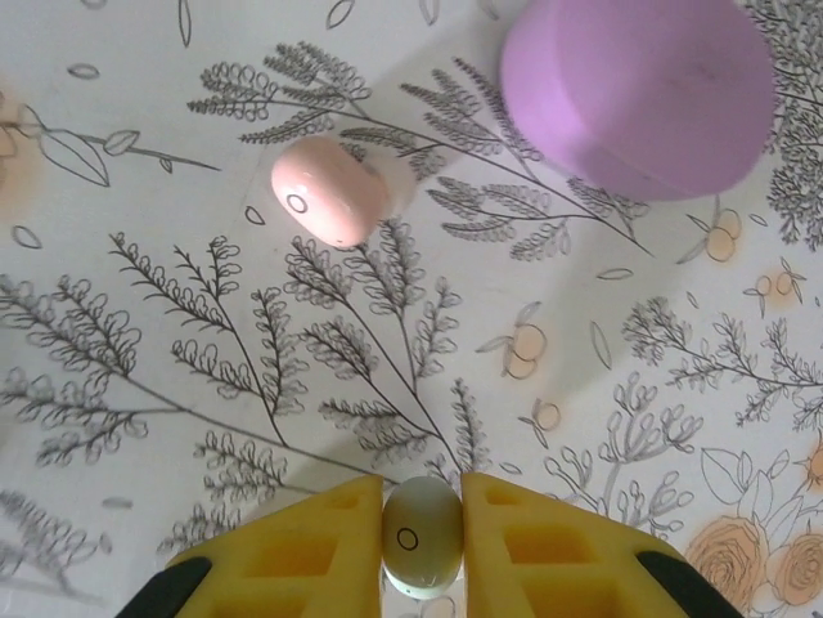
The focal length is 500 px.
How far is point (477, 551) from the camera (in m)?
0.066
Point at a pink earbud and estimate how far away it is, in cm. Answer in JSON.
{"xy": [328, 193], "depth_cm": 8.7}
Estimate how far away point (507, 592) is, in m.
0.056
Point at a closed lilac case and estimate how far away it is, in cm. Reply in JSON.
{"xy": [639, 90], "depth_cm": 9.3}
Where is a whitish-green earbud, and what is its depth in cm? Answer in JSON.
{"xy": [423, 542], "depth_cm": 8.4}
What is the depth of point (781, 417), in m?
0.158
